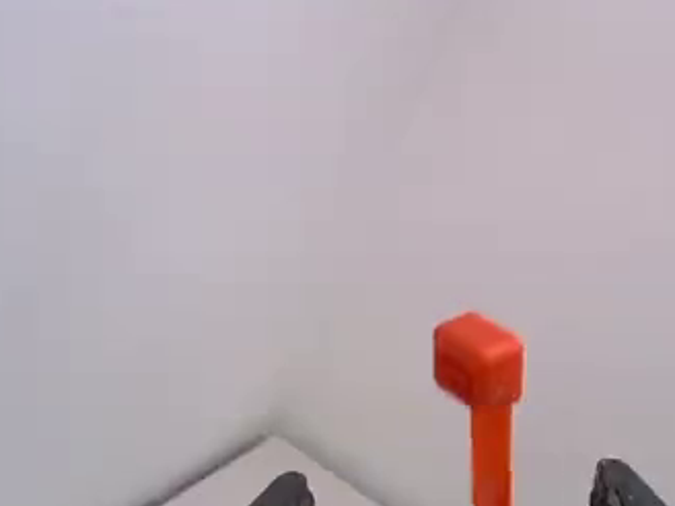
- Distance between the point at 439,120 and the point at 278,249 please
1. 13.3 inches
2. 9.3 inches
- 2.
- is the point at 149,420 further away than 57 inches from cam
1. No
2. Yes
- 1.
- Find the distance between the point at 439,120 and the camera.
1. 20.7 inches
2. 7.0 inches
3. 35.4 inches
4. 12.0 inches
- 3.
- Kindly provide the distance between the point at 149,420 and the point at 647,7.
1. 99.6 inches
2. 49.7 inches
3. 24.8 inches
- 3.
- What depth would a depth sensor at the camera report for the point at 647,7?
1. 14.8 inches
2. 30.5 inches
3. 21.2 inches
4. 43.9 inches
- 2.
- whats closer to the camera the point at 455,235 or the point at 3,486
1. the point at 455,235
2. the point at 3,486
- 2.
